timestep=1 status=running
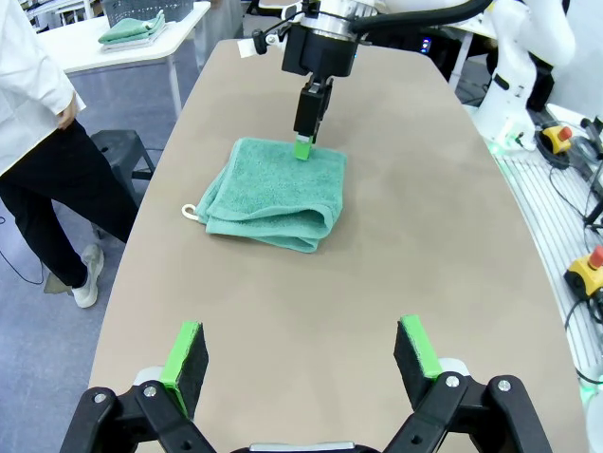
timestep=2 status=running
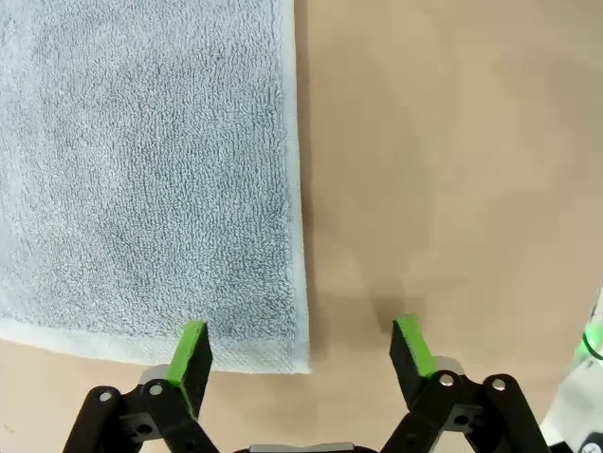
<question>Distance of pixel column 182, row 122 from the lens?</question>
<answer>5.0 inches</answer>
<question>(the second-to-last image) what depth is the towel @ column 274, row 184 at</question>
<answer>19.2 inches</answer>
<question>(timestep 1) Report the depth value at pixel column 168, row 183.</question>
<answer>19.2 inches</answer>
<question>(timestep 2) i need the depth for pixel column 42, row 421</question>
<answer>7.9 inches</answer>
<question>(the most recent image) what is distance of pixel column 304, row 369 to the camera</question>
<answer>6.3 inches</answer>
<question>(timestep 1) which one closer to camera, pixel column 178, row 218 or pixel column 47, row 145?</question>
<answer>pixel column 178, row 218</answer>
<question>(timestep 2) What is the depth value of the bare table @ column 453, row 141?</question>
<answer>4.9 inches</answer>
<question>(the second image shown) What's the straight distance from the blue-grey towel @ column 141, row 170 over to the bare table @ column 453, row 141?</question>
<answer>5.1 inches</answer>
